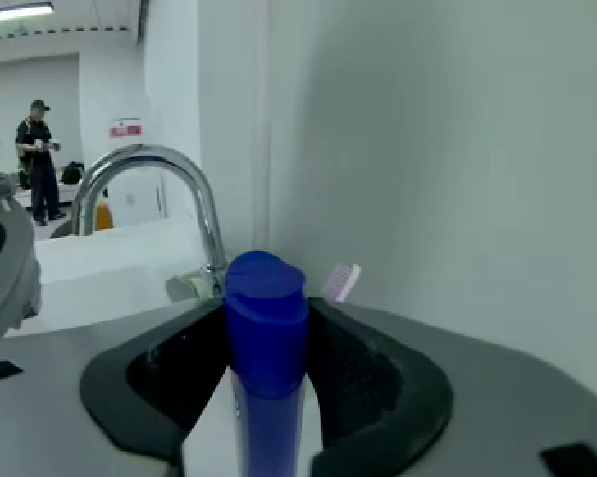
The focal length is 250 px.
I'm wondering how far pixel <496, 245> is from pixel <113, 245>.
1) 72.3 centimetres 2) 514.9 centimetres 3) 139.1 centimetres 4) 267.6 centimetres
1)
Is the gap between the camera and pixel <166, 208> smaller than 280 centimetres?
1) Yes 2) No
1)
does pixel <256, 84> exceed 24 centimetres in distance from the camera
1) Yes 2) No
1)
Pixel <360, 177> is how far from the camera?
1) 35.1 centimetres 2) 61.8 centimetres 3) 19.9 centimetres
1)
As seen in the photo, which lies farther from the camera: pixel <266, 343> or pixel <496, 245>?
1) pixel <266, 343> 2) pixel <496, 245>
2)
i need the depth for pixel <113, 245>
1) 27.6 centimetres 2) 14.4 centimetres 3) 53.0 centimetres 4) 101.6 centimetres
3)
